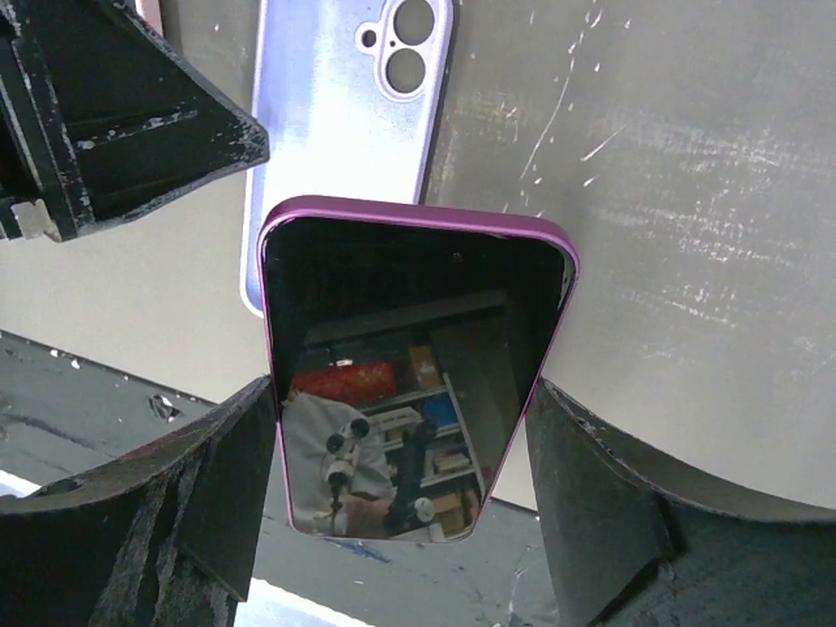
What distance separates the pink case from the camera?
0.108 meters
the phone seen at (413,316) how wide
0.069 meters
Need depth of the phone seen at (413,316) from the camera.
0.123 meters
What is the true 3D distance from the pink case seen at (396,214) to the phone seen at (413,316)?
0.026 meters
